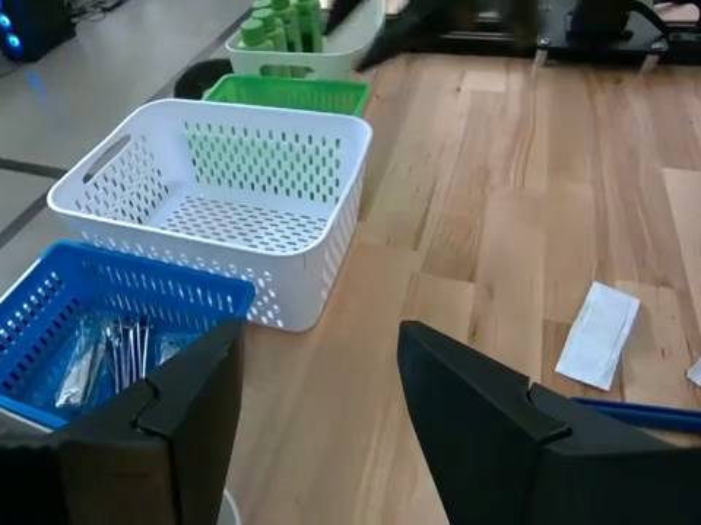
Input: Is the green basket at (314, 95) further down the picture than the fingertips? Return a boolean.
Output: False.
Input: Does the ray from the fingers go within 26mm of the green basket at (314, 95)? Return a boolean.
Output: false
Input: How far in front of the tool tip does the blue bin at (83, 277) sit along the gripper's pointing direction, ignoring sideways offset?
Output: Still 213mm.
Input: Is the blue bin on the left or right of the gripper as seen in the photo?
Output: Pretty sure it's left.
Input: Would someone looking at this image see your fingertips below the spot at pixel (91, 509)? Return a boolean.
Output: False.
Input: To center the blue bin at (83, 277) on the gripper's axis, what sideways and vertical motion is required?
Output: You'd move 151mm left and 66mm down.
